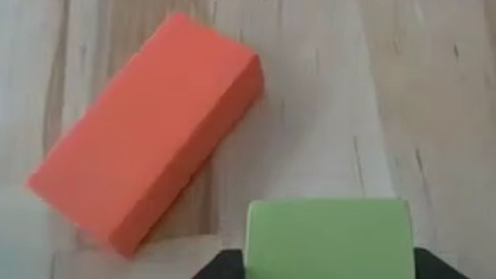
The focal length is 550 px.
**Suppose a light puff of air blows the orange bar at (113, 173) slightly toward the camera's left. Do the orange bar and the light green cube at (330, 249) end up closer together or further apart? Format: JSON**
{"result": "further apart"}

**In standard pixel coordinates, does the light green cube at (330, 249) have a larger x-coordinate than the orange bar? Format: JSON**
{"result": "yes"}

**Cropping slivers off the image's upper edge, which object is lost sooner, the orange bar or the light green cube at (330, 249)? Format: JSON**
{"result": "the orange bar"}

